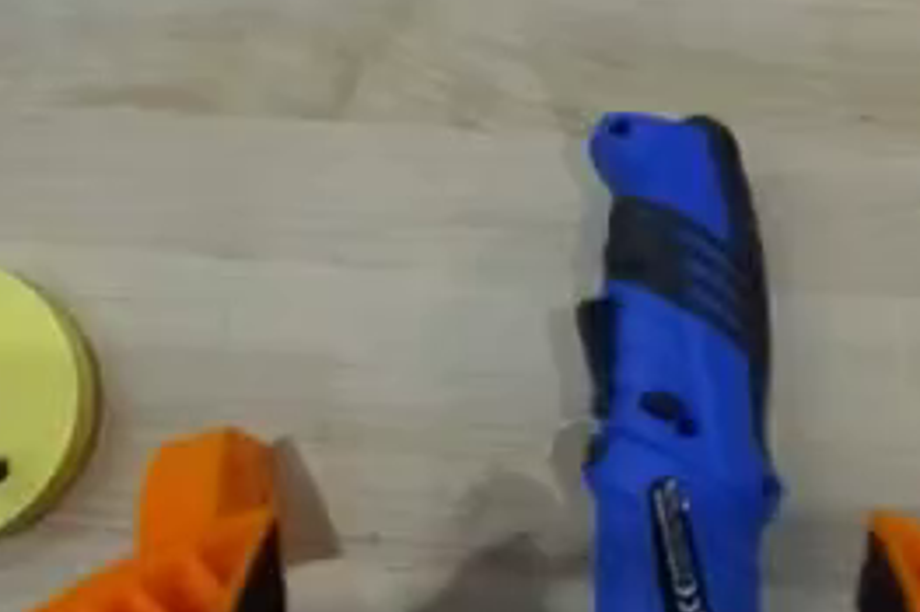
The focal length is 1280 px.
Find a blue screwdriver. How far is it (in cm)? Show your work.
Location: (676, 326)
Endpoints: (594, 518), (776, 509)
Span in the image = √((776 - 594)² + (518 - 509)²) = 182 px
Physical span ≈ 5.2 cm
Depth = focal length × physical span / span in the image = 1280 × 5.2 / 182 = 36.6 cm
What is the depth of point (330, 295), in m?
0.400
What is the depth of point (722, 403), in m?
0.355
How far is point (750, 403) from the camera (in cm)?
36.1
